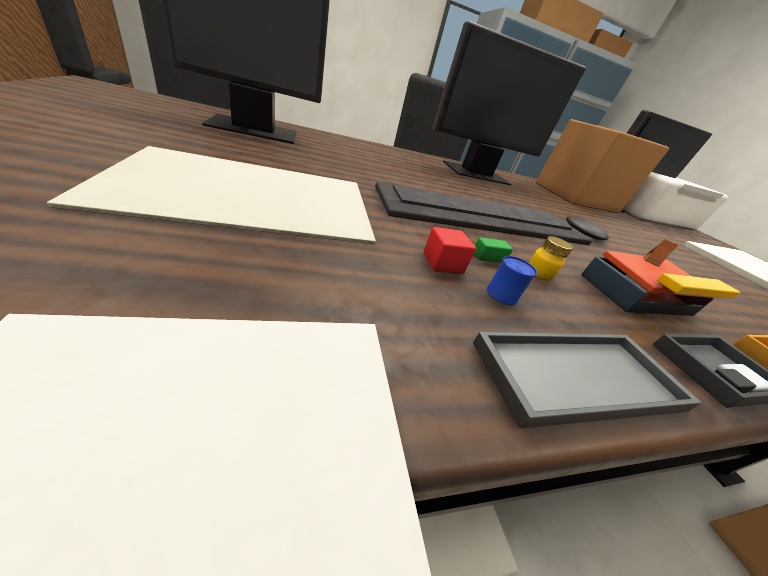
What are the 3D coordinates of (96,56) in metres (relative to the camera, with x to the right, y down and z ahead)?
(-2.230, -1.796, 2.170)

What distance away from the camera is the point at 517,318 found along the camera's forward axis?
0.425m

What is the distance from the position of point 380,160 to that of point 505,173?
742mm

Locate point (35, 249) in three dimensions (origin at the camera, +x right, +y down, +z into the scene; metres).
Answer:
(-0.387, -0.043, 0.310)

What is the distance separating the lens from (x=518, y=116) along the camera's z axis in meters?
1.078

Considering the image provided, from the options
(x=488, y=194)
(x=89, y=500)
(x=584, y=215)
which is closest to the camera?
(x=89, y=500)

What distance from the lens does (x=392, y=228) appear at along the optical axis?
1.882ft

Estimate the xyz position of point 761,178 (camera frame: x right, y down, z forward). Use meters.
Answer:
(3.931, -1.140, 2.913)

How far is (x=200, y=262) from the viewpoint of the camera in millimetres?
357

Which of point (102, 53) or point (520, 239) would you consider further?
point (102, 53)

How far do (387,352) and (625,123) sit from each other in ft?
19.336

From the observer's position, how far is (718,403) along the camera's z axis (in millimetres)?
379

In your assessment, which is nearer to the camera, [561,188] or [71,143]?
[71,143]

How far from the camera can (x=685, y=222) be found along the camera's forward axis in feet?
4.266

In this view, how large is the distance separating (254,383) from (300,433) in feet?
0.202

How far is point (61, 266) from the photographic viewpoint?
0.301 m

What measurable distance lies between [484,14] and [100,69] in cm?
386.3

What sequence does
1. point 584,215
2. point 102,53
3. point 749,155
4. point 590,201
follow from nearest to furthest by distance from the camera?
point 584,215, point 590,201, point 102,53, point 749,155

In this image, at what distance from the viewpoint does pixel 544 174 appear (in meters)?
1.325

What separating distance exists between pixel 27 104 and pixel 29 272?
0.697 meters

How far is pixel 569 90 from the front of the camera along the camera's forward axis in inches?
41.48

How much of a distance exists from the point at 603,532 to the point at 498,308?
1065 millimetres

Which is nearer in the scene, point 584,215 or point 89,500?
point 89,500
